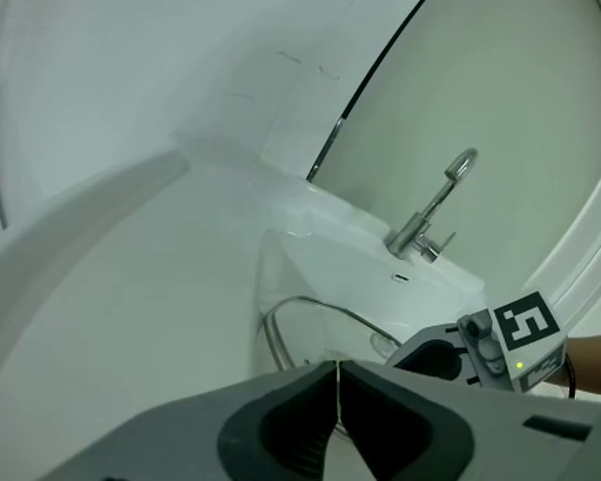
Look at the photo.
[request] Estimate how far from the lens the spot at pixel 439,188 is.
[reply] 57.7 cm
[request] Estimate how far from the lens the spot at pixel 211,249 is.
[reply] 22.3 cm
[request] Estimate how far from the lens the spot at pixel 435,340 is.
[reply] 19.0 cm
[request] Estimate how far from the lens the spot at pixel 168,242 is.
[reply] 20.3 cm
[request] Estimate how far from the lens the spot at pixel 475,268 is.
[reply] 76.0 cm
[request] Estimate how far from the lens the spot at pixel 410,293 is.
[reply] 44.0 cm
